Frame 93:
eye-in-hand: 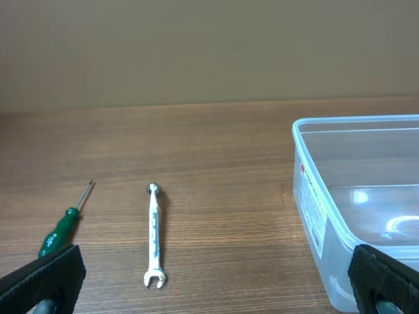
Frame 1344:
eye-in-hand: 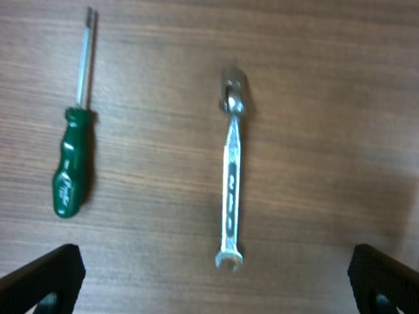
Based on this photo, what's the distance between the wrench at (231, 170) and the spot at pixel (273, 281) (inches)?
3.8 inches
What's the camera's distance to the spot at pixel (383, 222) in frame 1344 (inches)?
8.2 inches
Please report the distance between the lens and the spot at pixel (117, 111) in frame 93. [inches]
23.8 inches
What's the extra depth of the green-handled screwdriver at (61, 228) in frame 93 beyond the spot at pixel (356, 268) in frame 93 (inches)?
8.9 inches
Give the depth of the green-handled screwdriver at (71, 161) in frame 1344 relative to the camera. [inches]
7.3 inches
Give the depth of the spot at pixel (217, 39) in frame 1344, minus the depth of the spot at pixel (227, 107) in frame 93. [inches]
-15.7 inches
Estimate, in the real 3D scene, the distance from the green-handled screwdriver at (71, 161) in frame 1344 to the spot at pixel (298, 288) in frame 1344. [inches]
7.4 inches
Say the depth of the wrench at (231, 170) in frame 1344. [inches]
7.4 inches
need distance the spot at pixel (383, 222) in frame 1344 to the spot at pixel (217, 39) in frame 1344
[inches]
7.1 inches
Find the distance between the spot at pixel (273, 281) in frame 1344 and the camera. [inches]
8.4 inches
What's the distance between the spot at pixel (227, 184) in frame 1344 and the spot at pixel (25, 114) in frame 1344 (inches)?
5.8 inches
